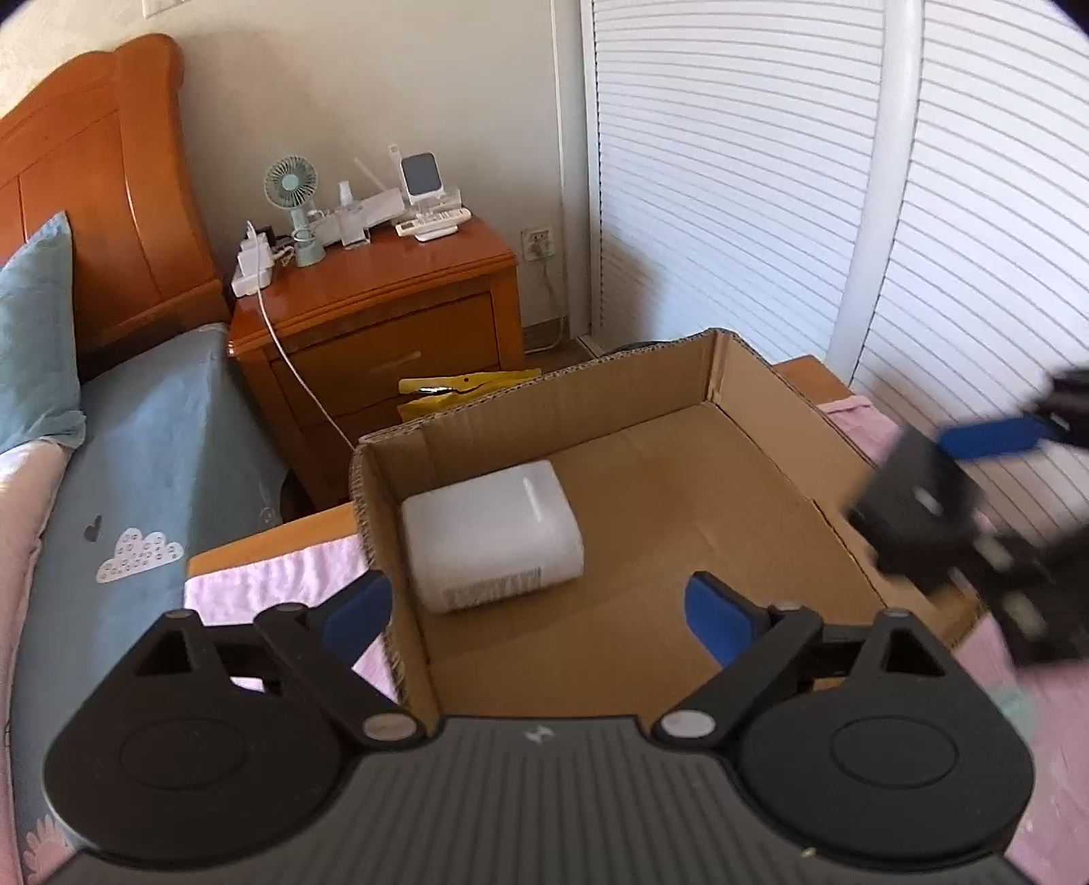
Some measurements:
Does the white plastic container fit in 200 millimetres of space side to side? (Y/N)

Y.

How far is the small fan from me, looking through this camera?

724 millimetres.

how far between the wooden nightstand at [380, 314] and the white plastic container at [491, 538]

587 millimetres.

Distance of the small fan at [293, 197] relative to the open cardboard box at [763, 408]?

824 millimetres.

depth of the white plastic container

241 millimetres.

